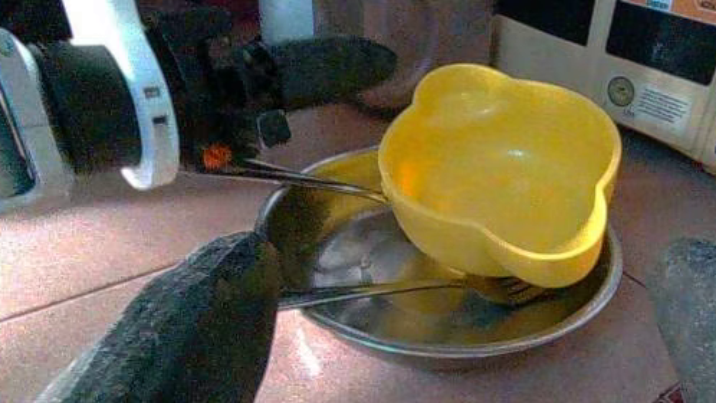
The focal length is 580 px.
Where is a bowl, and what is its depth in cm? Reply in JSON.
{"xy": [498, 166], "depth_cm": 29.7}
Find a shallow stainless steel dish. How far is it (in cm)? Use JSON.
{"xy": [331, 238], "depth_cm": 28.6}
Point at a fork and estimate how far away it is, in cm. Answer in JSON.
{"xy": [501, 291], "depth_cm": 25.8}
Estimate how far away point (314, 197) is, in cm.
28.3
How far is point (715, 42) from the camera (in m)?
0.30
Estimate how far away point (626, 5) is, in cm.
33.6
